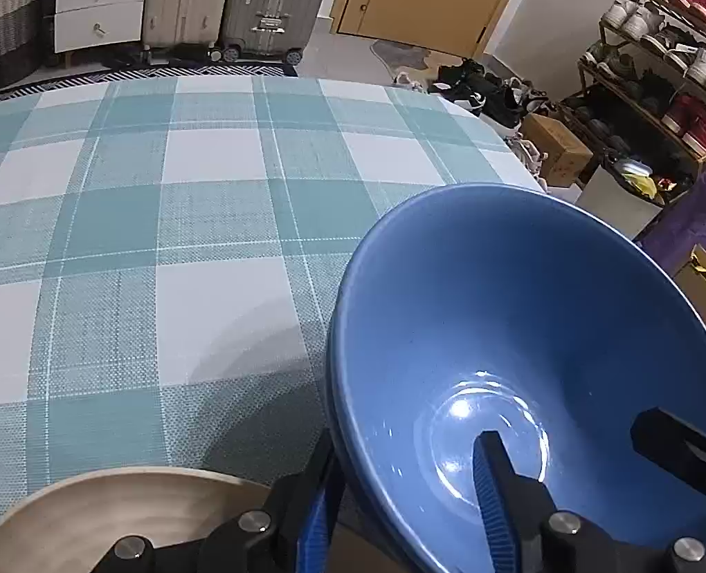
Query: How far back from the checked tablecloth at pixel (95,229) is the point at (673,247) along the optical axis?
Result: Around 1.193m.
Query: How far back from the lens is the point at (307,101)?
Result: Around 0.507m.
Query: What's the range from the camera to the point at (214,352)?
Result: Around 0.258m.
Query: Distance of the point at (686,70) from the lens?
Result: Around 1.318m.
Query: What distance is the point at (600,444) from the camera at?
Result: Around 0.166m.
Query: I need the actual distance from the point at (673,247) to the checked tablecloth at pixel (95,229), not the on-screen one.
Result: Around 2.025m.
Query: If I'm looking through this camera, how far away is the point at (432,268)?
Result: Around 0.171m.
